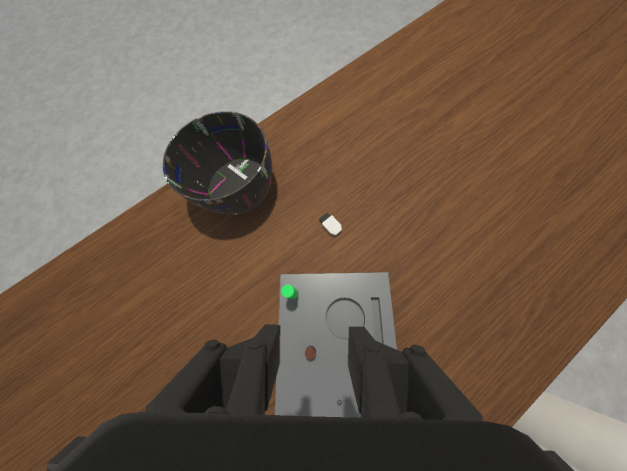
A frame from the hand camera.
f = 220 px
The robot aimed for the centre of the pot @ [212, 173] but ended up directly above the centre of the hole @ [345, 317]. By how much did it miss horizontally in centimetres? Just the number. 24.9
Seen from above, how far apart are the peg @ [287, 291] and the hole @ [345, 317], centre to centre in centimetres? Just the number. 6.9
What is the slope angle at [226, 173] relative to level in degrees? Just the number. 0
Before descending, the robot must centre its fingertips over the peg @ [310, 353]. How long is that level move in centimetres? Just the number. 3.4
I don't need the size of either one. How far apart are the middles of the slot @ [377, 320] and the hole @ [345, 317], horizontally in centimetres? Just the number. 3.7
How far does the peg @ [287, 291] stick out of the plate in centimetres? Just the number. 3.7
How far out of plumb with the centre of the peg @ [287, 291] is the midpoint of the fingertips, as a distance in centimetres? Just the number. 5.2
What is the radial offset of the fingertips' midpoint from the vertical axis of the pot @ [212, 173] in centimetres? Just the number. 24.0
